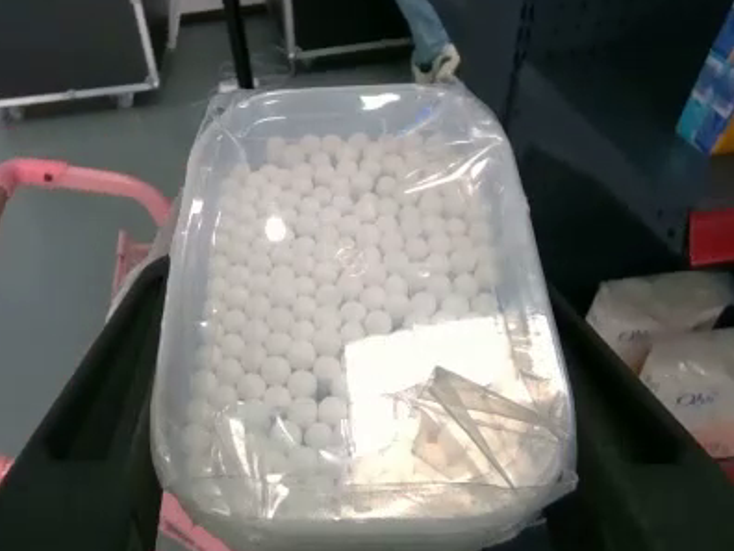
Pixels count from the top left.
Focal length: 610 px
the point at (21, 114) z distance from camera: 239.2 centimeters
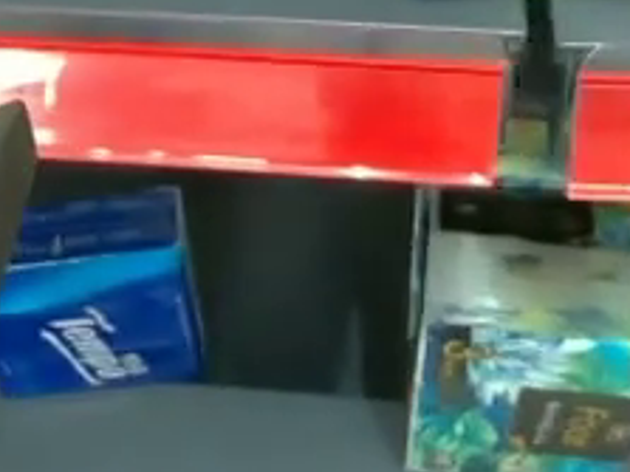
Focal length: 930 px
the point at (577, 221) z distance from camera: 49.8 centimeters
